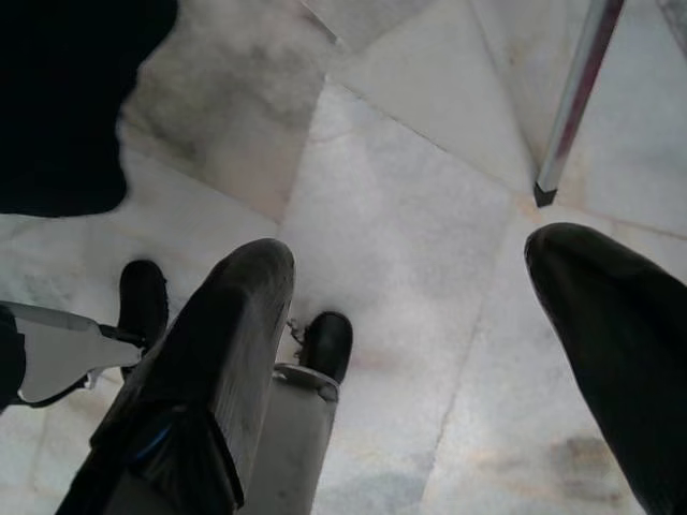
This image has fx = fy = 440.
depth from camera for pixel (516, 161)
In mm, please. Estimated at 623 mm.
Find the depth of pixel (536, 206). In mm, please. The camera is 623 mm from pixel (536, 206).
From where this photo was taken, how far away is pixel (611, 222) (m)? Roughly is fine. 0.62 m or so.
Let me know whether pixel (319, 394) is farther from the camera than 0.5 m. No.
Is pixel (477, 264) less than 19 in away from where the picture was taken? No.
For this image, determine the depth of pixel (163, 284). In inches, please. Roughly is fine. Approximately 25 in.
